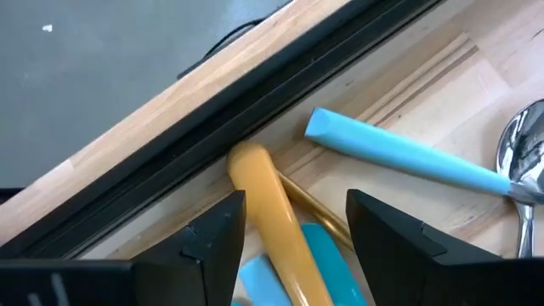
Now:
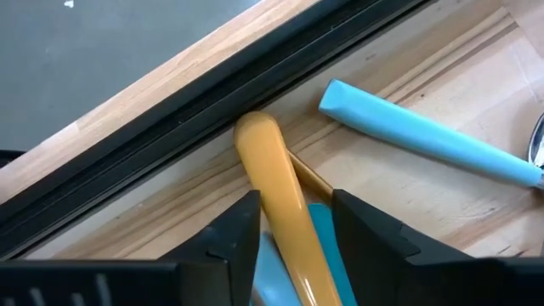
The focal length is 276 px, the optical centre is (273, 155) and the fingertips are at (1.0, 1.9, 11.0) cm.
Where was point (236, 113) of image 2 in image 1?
[227, 145]
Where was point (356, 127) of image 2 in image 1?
[341, 149]
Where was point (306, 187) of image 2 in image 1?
[299, 207]
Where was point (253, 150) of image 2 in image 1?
[245, 174]
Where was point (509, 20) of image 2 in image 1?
[470, 44]
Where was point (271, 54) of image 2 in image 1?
[257, 89]
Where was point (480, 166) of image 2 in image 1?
[457, 178]
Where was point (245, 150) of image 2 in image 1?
[237, 176]
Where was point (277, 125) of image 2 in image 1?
[267, 151]
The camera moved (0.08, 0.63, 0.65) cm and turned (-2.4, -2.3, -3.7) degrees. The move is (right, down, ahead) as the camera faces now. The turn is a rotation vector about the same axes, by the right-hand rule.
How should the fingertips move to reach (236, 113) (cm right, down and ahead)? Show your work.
In image 1: (227, 145)
Lens distortion: small
With the camera's turn undone = (227, 145) rotated by (2.4, 2.3, 3.7) degrees = (239, 131)
Shift in y = 131 - 113 = 18 px
Pixels from centre = 131 - 155 = -24 px
Depth = (focal length * move down - pixels from centre * move ahead) / shift = (276 * 0.63 - (-24) * 0.65) / 18 = (173.88 - (-15.6)) / 18 = 189.48 / 18 = 10.5 cm
Right of the camera = (x - centre x) * depth / focal length = (236 - 273) * 10.5 / 276 = -1.4 cm
Down from the camera = (y - centre y) * depth / focal length = (113 - 155) * 10.5 / 276 = -1.6 cm
From the fingertips = (right, down, depth) - fingertips = (-1.4, -1.6, 10.5) - (1.0, 1.9, 11.0) = (-2.4, -3.5, -0.5) cm
Would closing now pinch that exact spot? no
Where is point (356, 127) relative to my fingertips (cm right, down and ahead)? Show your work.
In image 1: (341, 149)
Lens distortion: small
With the camera's turn undone = (341, 149) rotated by (2.4, 2.3, 3.7) degrees = (354, 142)
Shift in y = 142 - 127 = 15 px
Pixels from centre = 142 - 155 = -13 px
Depth = (focal length * move down - pixels from centre * move ahead) / shift = (276 * 0.63 - (-13) * 0.65) / 15 = (173.88 - (-8.45)) / 15 = 182.33 / 15 = 12.2 cm
Right of the camera = (x - centre x) * depth / focal length = (356 - 273) * 12.2 / 276 = 3.7 cm
Down from the camera = (y - centre y) * depth / focal length = (127 - 155) * 12.2 / 276 = -1.2 cm
From the fingertips = (right, down, depth) - fingertips = (3.7, -1.2, 12.2) - (1.0, 1.9, 11.0) = (2.7, -3.1, 1.2) cm
Would closing now pinch that exact spot? no
